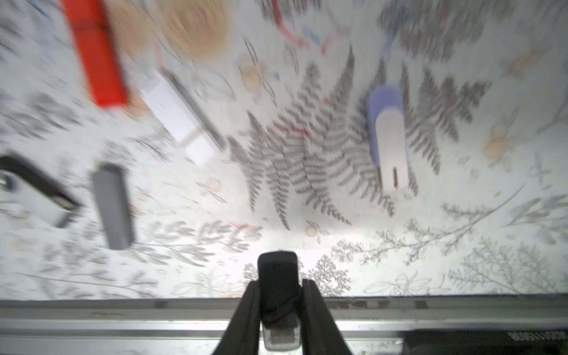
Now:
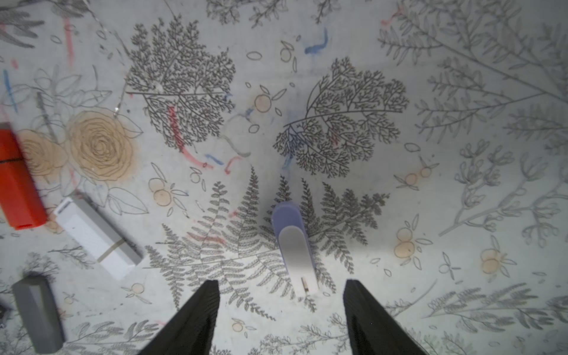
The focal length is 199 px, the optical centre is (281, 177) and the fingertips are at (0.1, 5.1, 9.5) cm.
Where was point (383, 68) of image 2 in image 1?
out of view
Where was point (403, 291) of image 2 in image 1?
[487, 196]
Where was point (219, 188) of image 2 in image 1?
[312, 71]
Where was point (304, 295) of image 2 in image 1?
[391, 191]
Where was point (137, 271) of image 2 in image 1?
[215, 165]
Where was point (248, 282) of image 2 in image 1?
[329, 180]
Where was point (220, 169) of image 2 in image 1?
[317, 49]
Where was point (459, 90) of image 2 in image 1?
out of view
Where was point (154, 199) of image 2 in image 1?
[243, 82]
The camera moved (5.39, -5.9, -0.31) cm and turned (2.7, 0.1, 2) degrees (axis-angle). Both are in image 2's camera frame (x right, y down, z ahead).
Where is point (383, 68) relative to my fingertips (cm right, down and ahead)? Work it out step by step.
Match in image 1: out of view, so can't triangulate
Estimated depth ≈ 10.6 cm
Right of the camera ≈ 5.5 cm
Down from the camera ≈ -5.4 cm
Offset = (right, down, depth) - fingertips = (5.5, -5.4, 10.6) - (0.1, 5.1, 9.5) = (5.4, -10.5, 1.1) cm
Is that point where the fingertips would close? no
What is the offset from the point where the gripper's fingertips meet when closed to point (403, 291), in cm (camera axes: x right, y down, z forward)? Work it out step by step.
Match in image 1: (487, 196)
Lens distortion: small
Corrected for the turn = (487, 196) rotated by (-2.7, -0.1, -2) degrees = (488, 198)
Shift in y = 198 - 291 = -93 px
Pixels from centre = 198 - 177 = 21 px
Depth = (focal length · move down - pixels from centre · move ahead) / shift = (199 · (-5.9) - 21 · (-0.31)) / (-93) = (-1174.1 - (-6.51)) / (-93) = -1167.59 / (-93) = 12.6 cm
Right of the camera ≈ 7.8 cm
Down from the camera ≈ 6.8 cm
Offset = (right, down, depth) - fingertips = (7.8, 6.8, 12.6) - (0.1, 5.1, 9.5) = (7.7, 1.7, 3.1) cm
Is that point where the fingertips would close? no
